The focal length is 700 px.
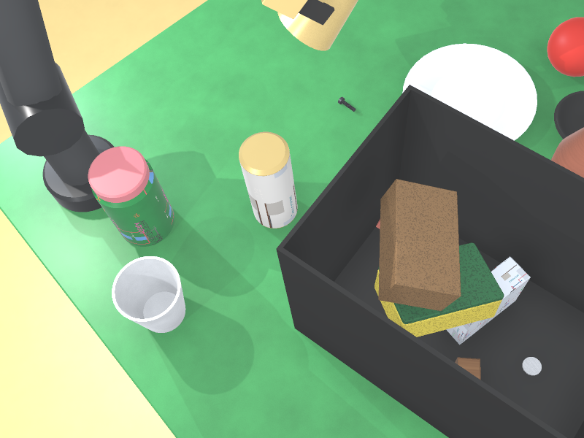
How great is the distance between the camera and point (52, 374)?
1.418 metres

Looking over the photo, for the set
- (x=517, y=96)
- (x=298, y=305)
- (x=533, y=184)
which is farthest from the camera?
(x=517, y=96)

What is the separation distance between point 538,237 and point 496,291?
80 millimetres

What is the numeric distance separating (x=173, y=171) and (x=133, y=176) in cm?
14.9

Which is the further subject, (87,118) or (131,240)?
(87,118)

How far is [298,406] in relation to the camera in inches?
28.79

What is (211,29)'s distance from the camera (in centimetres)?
96.6

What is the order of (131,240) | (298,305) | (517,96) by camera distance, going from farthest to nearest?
(517,96)
(131,240)
(298,305)

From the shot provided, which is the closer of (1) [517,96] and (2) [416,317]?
(2) [416,317]

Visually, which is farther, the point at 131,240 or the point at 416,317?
the point at 131,240

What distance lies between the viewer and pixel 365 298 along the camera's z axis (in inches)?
30.50

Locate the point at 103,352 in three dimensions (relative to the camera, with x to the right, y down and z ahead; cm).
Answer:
(-38.9, 27.4, 143.1)

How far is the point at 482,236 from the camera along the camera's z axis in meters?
0.760

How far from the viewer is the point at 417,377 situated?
1.984 ft

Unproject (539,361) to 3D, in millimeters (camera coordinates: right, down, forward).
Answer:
(259, 150, 729)

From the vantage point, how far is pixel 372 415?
722mm

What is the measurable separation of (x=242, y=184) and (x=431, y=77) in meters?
0.279

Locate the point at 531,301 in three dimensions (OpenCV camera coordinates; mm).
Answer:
(261, 91, 759)

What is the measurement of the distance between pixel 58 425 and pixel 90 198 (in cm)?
73.1

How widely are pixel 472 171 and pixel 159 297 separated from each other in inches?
14.67

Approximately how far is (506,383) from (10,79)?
0.579 meters

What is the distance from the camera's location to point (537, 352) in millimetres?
735

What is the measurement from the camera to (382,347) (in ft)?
1.974
